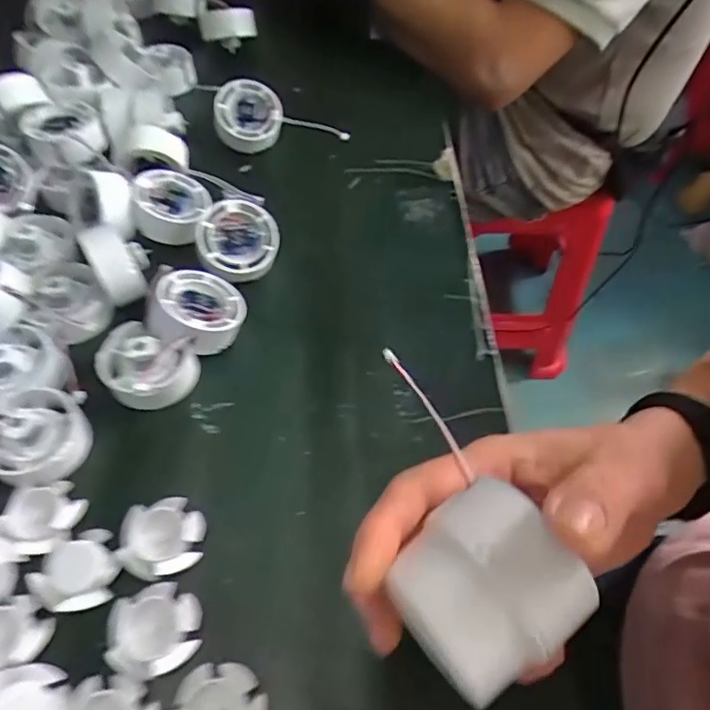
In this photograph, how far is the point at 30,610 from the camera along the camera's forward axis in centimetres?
28.0

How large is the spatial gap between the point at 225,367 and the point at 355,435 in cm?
10.8

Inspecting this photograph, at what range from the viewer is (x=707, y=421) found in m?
0.264

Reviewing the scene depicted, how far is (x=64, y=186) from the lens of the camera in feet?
1.404

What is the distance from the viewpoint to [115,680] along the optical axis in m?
0.265

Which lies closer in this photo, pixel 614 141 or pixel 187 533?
pixel 187 533

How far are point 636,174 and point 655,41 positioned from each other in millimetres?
271

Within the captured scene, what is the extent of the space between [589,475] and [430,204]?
1.047 feet

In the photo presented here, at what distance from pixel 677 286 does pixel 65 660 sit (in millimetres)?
1354

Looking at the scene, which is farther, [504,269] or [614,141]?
[504,269]

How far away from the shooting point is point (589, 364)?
127.1 centimetres

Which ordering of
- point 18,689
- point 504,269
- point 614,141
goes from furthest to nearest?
point 504,269 → point 614,141 → point 18,689

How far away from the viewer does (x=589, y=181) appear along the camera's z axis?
826mm

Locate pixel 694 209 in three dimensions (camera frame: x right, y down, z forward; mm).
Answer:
(986, -422, 1621)

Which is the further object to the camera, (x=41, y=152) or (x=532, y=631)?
(x=41, y=152)

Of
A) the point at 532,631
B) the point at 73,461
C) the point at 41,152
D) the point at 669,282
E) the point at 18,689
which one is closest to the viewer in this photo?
the point at 532,631

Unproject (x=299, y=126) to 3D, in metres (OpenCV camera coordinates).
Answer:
(-0.048, -0.199, 0.485)

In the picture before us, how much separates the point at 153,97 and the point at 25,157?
0.370ft

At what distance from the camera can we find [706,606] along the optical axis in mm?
367

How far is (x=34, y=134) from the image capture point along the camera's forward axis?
1.389 feet

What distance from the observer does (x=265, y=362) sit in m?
0.391

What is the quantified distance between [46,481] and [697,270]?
1.383 meters

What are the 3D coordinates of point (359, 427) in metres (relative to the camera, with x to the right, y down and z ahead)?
(0.002, 0.045, 0.342)
